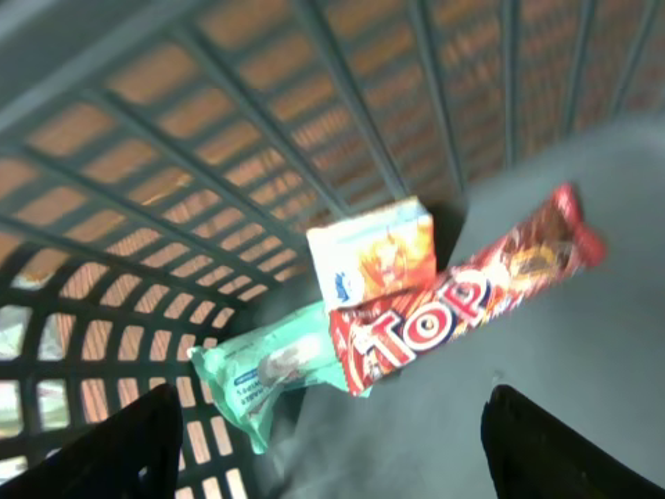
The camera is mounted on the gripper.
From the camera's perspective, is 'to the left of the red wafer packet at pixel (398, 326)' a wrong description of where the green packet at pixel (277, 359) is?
No
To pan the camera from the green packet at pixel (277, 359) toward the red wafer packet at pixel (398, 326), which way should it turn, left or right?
Right
